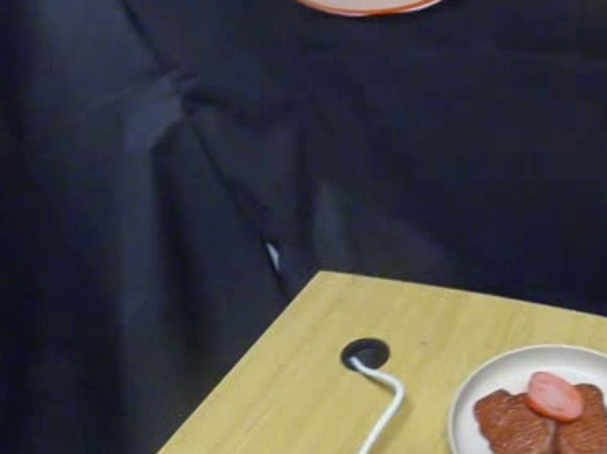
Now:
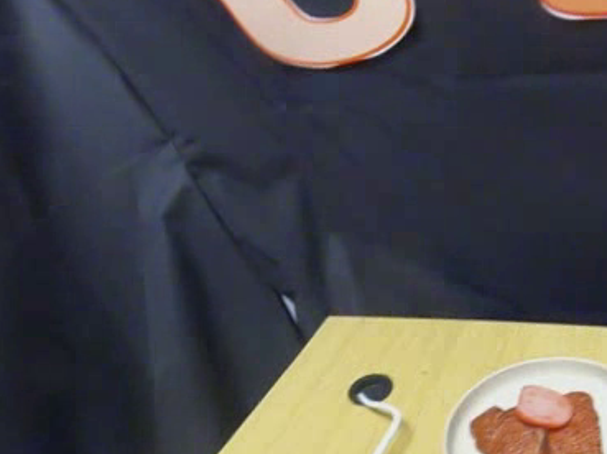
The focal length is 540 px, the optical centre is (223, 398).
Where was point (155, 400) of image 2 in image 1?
[121, 346]
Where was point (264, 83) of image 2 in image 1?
[281, 25]
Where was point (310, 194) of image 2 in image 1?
[310, 143]
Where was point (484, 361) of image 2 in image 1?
[489, 339]
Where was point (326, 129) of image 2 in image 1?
[341, 77]
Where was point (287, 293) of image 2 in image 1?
[272, 241]
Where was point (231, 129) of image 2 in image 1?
[235, 67]
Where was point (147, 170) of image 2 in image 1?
[138, 101]
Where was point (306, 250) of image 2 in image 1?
[298, 199]
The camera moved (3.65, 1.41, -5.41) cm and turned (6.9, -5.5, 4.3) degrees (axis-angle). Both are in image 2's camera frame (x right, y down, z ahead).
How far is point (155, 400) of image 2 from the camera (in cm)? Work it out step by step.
Same point in image 1: (121, 346)
Lens distortion: too large to triangulate
Estimated depth ~ 103.6 cm
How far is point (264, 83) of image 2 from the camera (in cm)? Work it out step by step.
Same point in image 1: (281, 25)
Lens distortion: too large to triangulate
Estimated depth ~ 72.2 cm
